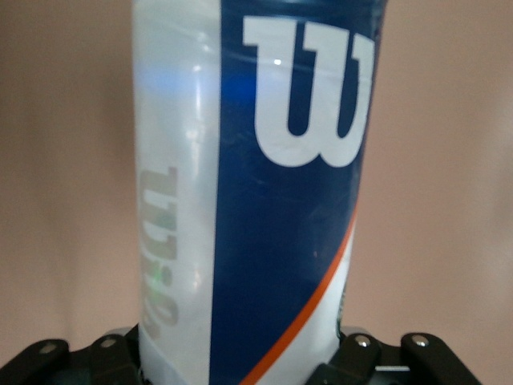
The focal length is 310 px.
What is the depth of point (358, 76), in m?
0.09
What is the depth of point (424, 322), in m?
0.30
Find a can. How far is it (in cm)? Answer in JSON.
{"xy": [253, 90], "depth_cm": 8.0}
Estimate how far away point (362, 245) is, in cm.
28.5
